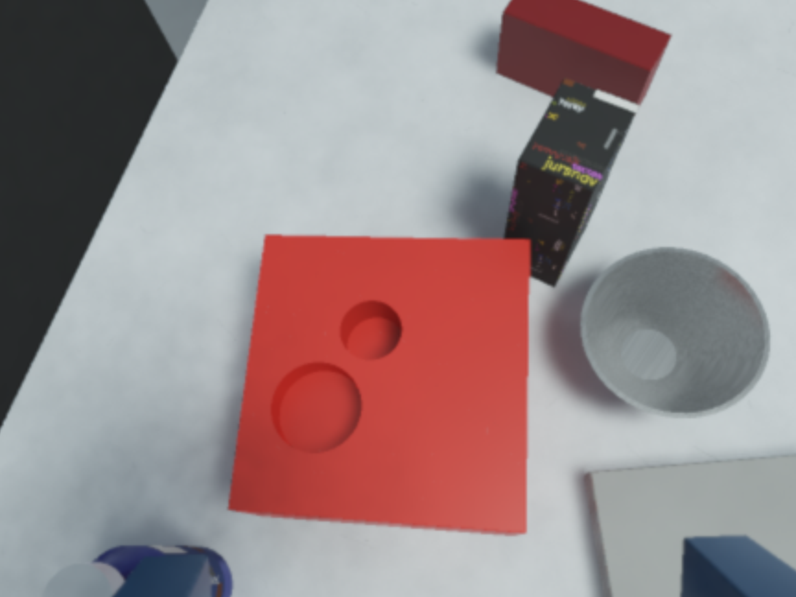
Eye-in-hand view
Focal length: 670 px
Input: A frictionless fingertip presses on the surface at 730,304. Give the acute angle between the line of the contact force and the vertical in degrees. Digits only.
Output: 59
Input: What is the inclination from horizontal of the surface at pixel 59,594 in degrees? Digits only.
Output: 0
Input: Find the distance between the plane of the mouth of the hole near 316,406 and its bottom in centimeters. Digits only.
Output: 1.9
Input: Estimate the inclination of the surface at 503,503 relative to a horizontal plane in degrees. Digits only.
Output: 0
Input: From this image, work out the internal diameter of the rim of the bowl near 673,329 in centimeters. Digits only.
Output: 8.9
